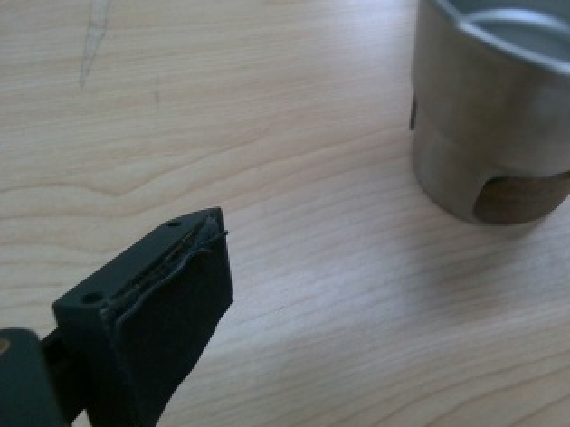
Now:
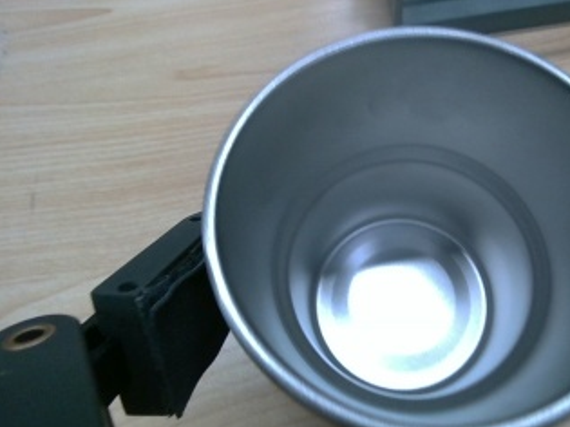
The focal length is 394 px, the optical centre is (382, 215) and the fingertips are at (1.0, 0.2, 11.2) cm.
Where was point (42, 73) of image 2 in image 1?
[147, 3]
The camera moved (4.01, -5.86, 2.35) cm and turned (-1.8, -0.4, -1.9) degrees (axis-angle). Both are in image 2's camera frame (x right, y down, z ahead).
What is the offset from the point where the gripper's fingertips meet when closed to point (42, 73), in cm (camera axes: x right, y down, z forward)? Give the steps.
Match in image 1: (147, 3)
Lens distortion: small
Corrected for the turn = (147, 3) rotated by (1.8, 0.4, 1.9) degrees = (154, -20)
Shift in x = 154 - 42 = 112 px
Pixels from centre = 154 - 382 = -228 px
Depth = (focal length * move right - pixels from centre * move ahead) / shift = (394 * 4.01 - (-228) * 2.35) / 112 = (1579.94 - (-535.8)) / 112 = 2115.74 / 112 = 18.9 cm
Right of the camera ~ -16.5 cm
Down from the camera ~ -6.9 cm
Offset = (right, down, depth) - fingertips = (-16.5, -6.9, 18.9) - (1.0, 0.2, 11.2) = (-17.5, -7.1, 7.7) cm
Is that point where the fingertips would close? no
